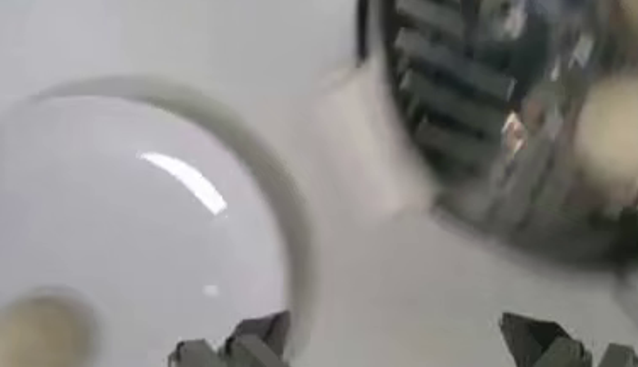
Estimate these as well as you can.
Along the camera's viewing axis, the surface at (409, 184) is 20.1 in out.
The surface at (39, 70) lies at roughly 19.2 in from the camera.
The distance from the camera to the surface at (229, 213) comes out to 19.7 in.
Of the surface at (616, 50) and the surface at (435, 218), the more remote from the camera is the surface at (435, 218).
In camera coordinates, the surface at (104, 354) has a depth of 20.2 in.
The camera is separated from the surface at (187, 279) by 20.0 in.
